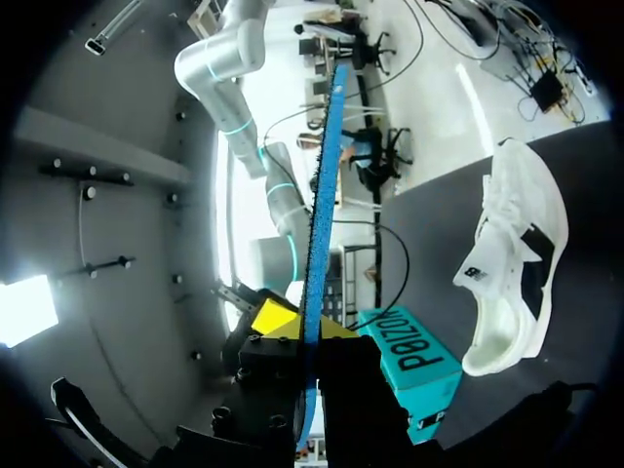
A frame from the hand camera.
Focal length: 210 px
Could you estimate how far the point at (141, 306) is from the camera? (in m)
1.87 meters.
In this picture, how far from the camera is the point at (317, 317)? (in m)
0.08 meters.
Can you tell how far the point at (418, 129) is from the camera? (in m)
Roughly 1.64 meters from the viewpoint.
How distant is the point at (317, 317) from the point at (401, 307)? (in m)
Straight line: 0.67 meters.
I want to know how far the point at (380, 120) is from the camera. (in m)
2.63 meters from the camera.
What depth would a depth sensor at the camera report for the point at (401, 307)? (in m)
Roughly 0.64 meters from the viewpoint.
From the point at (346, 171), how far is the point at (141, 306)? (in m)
Around 3.55 meters, point to point.
